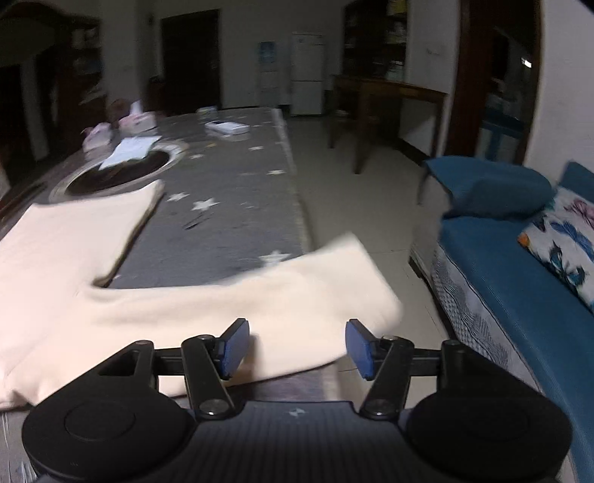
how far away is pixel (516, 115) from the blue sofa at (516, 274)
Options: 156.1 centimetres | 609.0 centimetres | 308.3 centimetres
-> 308.3 centimetres
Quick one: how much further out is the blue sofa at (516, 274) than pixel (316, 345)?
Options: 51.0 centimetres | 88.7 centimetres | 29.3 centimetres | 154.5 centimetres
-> 51.0 centimetres
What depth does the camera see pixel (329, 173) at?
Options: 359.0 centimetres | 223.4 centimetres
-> 223.4 centimetres
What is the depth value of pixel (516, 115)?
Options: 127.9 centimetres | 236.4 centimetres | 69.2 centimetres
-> 236.4 centimetres
